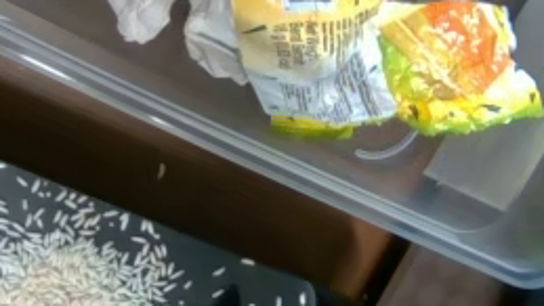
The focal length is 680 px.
**The spot at <57, 170> is how far from the camera?**
Its depth is about 11.0in.

**Report the depth value at the spot at <49, 61>.**
The depth is 7.6in.

**Is the spot at <152, 193> further away from the camera than the spot at <236, 7>?**
yes

**Estimate the distance from the camera to the spot at <240, 74>.**
Somewhere near 11.0in.

**Report the depth value at the spot at <267, 189>.**
The depth is 12.4in.

**Depth reading at the spot at <101, 290>?**
The spot at <101, 290> sits about 11.6in away.

